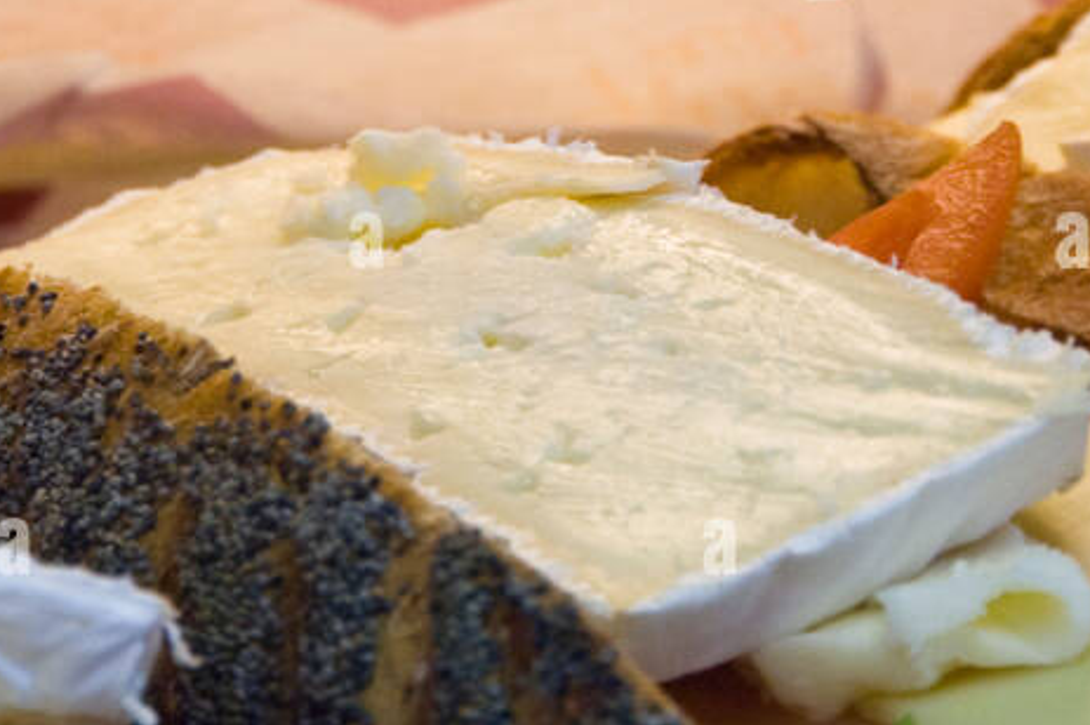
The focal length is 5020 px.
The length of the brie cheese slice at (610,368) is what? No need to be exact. About 9 cm.
